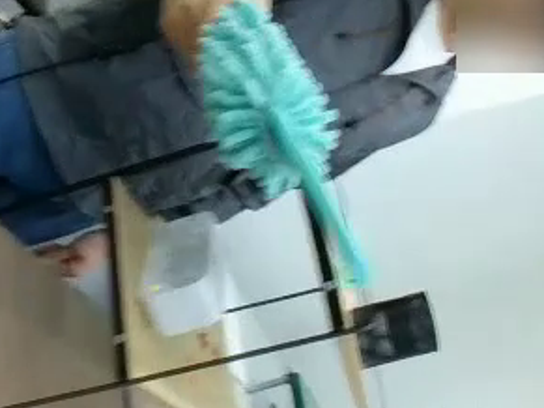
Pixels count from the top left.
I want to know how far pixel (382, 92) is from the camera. Looks like 97.4 cm.
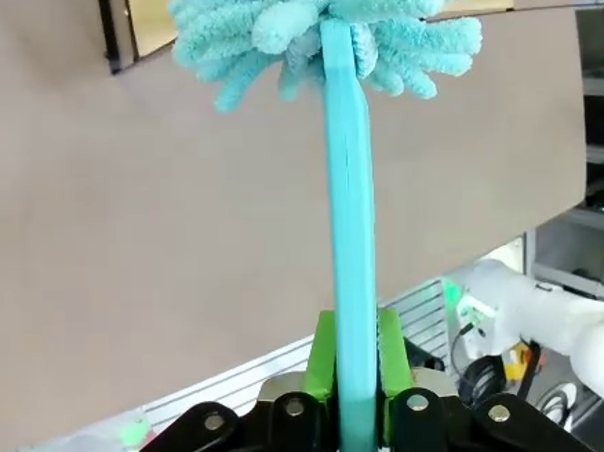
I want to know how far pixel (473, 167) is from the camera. Looks like 72.5 cm.
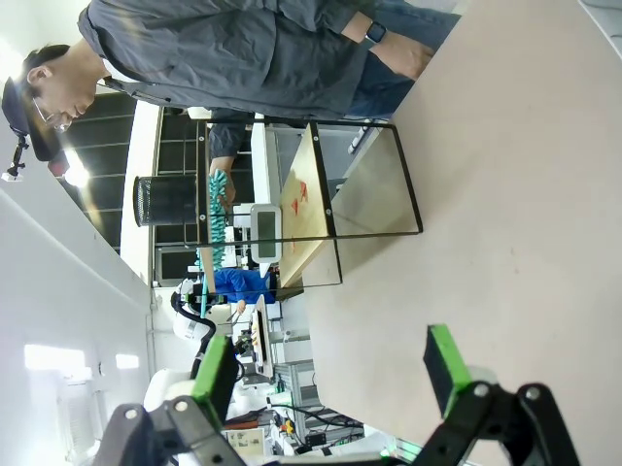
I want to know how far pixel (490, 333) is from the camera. Looks like 39.2 cm.
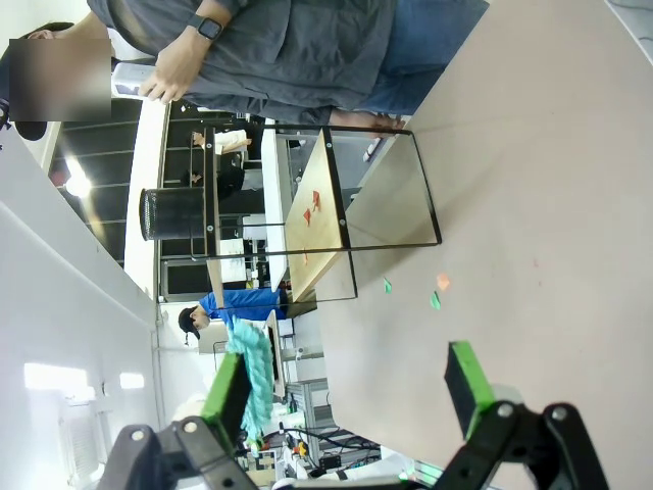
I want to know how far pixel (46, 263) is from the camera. Looks like 233.4 cm.
